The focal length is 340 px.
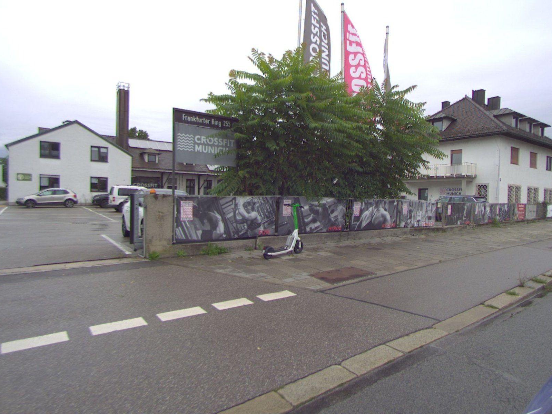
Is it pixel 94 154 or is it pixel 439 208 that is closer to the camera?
pixel 439 208

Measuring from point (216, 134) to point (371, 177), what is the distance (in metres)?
5.22

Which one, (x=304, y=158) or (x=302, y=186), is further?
(x=304, y=158)

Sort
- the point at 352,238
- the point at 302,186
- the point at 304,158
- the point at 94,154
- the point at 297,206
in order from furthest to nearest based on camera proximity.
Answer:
the point at 94,154 > the point at 352,238 > the point at 304,158 > the point at 302,186 > the point at 297,206

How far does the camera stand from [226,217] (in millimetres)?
7863

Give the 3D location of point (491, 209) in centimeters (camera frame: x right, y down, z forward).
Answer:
(1084, 11, 1680)

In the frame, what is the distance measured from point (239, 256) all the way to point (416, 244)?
549 centimetres

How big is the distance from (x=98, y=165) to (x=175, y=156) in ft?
95.3

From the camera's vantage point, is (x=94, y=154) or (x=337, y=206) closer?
(x=337, y=206)

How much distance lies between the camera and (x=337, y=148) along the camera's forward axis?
8937 millimetres

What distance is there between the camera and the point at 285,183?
889 centimetres

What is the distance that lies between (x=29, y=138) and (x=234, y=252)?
3002 centimetres

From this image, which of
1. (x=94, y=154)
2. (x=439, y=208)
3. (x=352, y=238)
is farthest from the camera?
(x=94, y=154)

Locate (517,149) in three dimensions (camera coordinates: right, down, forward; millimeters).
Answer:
(20270, -4657, 27858)

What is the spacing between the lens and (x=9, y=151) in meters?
28.8

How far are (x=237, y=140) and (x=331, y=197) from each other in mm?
3118

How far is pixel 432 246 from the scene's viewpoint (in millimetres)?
9718

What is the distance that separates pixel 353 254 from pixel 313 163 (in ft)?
8.51

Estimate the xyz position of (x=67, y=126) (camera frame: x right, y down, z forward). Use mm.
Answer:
(-18447, -6831, 31007)

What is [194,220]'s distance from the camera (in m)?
7.49

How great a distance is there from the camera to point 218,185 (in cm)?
851

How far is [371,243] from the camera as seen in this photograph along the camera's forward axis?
9908 millimetres

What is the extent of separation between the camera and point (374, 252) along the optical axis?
27.2 feet
